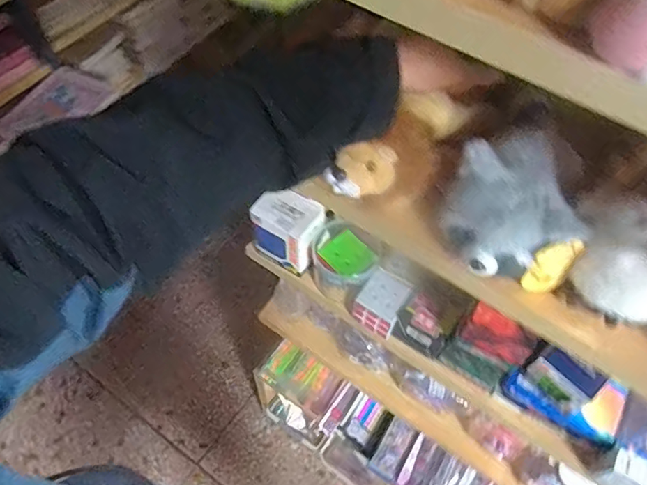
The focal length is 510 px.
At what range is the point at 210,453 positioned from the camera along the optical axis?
1.388m

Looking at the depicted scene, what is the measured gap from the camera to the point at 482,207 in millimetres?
395

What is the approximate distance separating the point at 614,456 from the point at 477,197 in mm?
343

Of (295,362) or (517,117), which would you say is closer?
(517,117)

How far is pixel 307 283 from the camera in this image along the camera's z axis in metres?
0.688

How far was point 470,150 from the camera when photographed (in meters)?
0.399

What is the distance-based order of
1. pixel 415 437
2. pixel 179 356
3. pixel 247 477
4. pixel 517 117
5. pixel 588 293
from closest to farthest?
pixel 588 293, pixel 517 117, pixel 415 437, pixel 247 477, pixel 179 356

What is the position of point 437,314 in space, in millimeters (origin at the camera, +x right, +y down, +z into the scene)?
(135, 85, 600)

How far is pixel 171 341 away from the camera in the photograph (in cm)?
154.8

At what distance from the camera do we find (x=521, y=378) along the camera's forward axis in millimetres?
563

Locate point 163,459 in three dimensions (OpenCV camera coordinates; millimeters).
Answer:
(-429, 583, 1363)

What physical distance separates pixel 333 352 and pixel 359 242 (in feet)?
0.937

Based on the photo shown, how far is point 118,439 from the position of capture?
54.40 inches

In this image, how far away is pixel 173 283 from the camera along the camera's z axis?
163.2 cm

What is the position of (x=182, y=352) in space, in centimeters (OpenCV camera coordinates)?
(-42.5, 33.1, 152.9)

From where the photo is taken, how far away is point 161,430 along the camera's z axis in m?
1.405

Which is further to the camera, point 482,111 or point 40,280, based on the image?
point 482,111

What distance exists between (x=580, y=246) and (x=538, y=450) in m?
0.470

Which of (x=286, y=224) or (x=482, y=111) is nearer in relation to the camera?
(x=482, y=111)

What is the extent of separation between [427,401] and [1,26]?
3.968 feet

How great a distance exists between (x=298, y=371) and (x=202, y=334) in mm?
618

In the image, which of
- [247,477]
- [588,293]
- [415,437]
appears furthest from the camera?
[247,477]

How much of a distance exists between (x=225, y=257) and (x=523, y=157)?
1.356 meters
